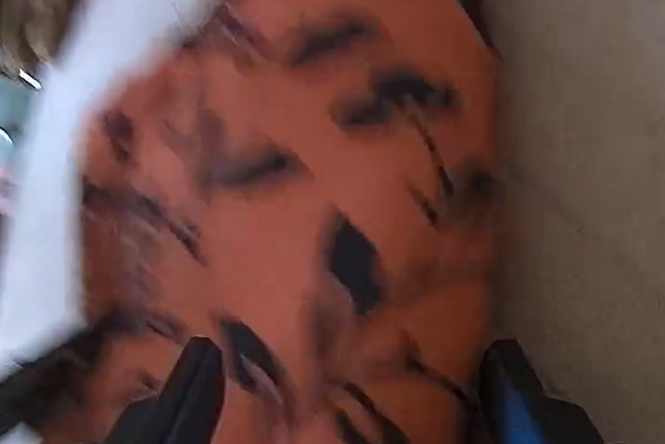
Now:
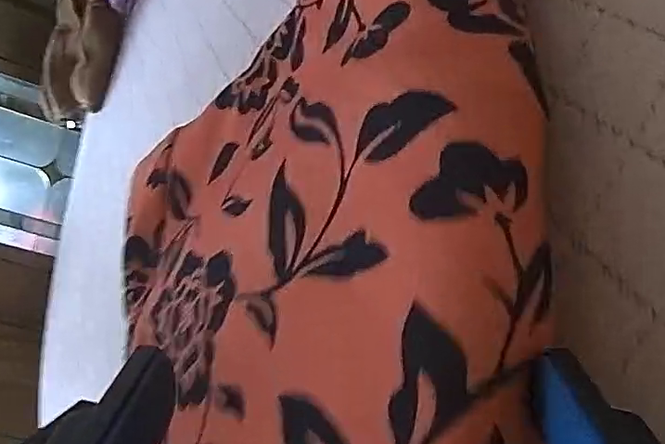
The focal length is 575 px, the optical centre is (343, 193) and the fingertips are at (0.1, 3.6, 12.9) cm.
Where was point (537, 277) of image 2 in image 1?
[473, 200]
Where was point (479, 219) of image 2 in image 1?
[400, 127]
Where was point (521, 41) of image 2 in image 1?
out of view
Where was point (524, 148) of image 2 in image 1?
[458, 70]
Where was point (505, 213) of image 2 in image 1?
[425, 120]
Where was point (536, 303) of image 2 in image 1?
[469, 224]
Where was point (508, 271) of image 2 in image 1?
[430, 179]
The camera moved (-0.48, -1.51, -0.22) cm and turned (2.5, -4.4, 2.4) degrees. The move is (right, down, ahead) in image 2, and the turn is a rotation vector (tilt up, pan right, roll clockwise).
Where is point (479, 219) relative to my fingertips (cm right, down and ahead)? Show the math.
Same point in image 1: (400, 127)
Lens distortion: small
With the camera's turn undone = (400, 127) rotated by (-2.5, 4.4, -2.4) degrees = (442, 148)
Parallax in y = 148 − 219 = -71 px
Pixels from centre = 148 − 193 = -45 px
Depth = (focal length × move down − pixels from centre × move ahead) / parallax = (575 × (-1.51) − (-45) × (-0.22)) / (-71) = (-868.25 − 9.9) / (-71) = -878.15 / (-71) = 12.4 cm
Right of the camera = (x − centre x) × depth / focal length = (479 − 343) × 12.4 / 575 = 2.9 cm
Down from the camera = (y − centre y) × depth / focal length = (219 − 193) × 12.4 / 575 = 0.6 cm
From the fingertips = (right, down, depth) − fingertips = (2.9, 0.6, 12.4) − (0.1, 3.6, 12.9) = (2.8, -3.0, -0.5) cm
Between the fingers? no
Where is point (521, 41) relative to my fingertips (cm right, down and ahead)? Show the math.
Same point in image 1: out of view, so can't triangulate
Depth by eye ≈ 15.7 cm
Right of the camera ≈ 5.2 cm
Down from the camera ≈ -4.4 cm
From the fingertips = (right, down, depth) − fingertips = (5.2, -4.4, 15.7) − (0.1, 3.6, 12.9) = (5.1, -8.0, 2.8) cm
Between the fingers? no
